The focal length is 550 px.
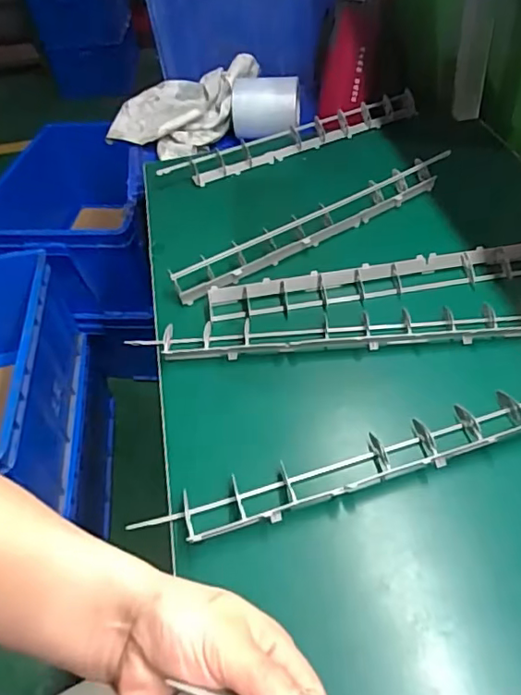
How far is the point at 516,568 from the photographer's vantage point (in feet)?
1.601

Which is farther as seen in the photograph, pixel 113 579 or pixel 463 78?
pixel 463 78

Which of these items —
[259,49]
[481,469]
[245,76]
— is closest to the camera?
[481,469]

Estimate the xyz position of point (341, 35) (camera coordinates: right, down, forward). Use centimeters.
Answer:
(16.1, -62.2, 102.5)

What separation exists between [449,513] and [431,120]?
70.5 centimetres

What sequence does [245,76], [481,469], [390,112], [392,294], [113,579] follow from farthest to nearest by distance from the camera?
[245,76], [390,112], [392,294], [481,469], [113,579]

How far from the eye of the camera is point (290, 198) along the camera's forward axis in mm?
836

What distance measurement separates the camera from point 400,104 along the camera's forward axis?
95.2 cm

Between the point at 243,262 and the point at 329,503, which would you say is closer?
the point at 329,503

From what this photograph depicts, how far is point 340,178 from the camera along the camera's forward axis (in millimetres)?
831

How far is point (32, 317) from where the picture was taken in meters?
1.146

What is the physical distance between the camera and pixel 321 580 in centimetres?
51.6

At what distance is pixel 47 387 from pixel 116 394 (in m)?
0.509

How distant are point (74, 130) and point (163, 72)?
0.452m

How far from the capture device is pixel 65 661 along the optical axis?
314 mm

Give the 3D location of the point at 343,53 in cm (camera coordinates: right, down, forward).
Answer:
(16.7, -59.5, 104.3)

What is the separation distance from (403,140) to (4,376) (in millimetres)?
1188

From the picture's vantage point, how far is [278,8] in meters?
1.183

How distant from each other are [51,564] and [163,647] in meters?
0.088

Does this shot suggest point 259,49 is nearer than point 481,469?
No

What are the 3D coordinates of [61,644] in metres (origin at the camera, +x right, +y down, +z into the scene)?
(-0.102, 0.151, 0.315)

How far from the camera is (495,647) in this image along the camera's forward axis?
0.460m

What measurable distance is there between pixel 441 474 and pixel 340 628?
16.1 cm
